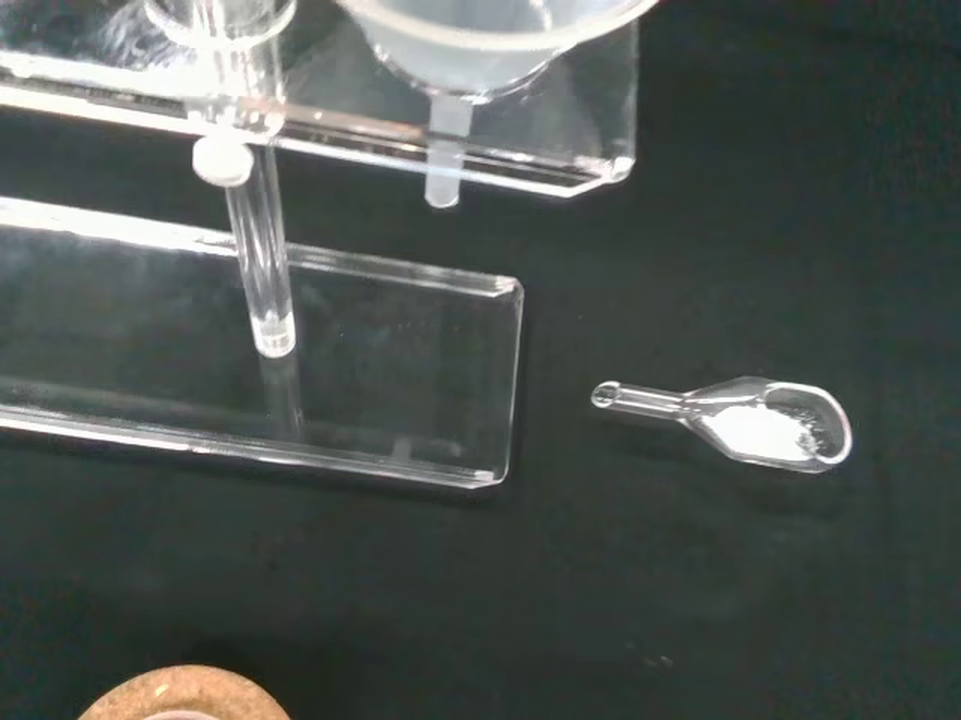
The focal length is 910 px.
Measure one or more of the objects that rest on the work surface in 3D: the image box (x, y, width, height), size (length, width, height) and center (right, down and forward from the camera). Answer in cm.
glass weighing scoop: [592, 376, 261, 96]; [10.2, 3.1, 2.1]; [9.9, 2.3, 37.6] cm

